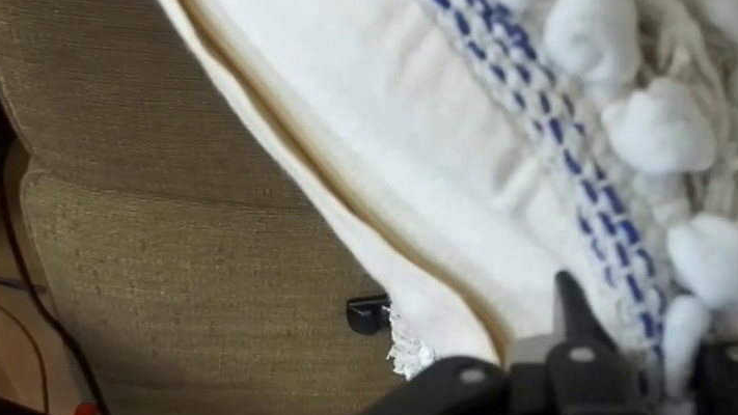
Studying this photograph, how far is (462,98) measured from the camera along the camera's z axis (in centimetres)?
14.5

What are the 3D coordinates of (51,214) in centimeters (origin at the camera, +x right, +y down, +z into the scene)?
(-31.7, 0.8, 82.5)

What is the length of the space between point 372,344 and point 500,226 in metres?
0.799

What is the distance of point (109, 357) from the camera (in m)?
0.941

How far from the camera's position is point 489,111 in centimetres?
14.3

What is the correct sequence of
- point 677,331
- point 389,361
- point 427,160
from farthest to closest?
point 389,361 → point 427,160 → point 677,331

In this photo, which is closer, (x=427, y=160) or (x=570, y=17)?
(x=570, y=17)

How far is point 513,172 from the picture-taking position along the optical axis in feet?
0.470

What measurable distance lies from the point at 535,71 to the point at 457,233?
4.0 cm

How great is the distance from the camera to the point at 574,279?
0.142 meters

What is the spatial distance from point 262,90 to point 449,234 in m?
0.057

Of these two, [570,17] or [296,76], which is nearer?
[570,17]

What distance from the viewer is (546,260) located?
14.5cm

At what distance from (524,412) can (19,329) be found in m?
1.434

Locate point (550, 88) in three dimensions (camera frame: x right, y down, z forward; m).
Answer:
(0.033, -0.021, 0.134)

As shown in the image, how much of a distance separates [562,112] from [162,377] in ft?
2.968

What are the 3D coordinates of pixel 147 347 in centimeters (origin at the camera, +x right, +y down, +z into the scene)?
(-25.5, 16.5, 93.0)

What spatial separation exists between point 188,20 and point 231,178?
0.595m

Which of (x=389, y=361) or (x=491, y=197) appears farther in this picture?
(x=389, y=361)

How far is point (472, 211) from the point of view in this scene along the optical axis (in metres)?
0.153

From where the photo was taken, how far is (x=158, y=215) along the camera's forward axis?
0.805 meters

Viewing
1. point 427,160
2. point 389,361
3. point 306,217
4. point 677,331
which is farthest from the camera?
point 389,361

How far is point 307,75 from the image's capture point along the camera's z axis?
16.8cm
